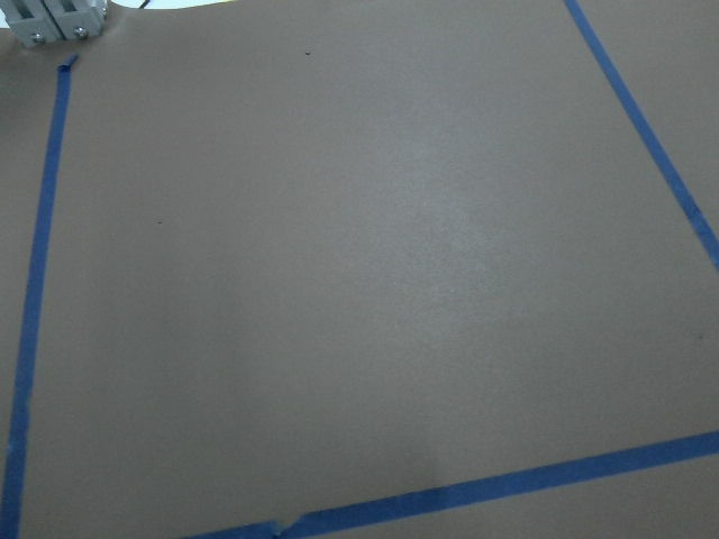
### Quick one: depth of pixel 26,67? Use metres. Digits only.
0.403

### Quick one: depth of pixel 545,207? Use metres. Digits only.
0.323

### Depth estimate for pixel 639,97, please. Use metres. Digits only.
0.365

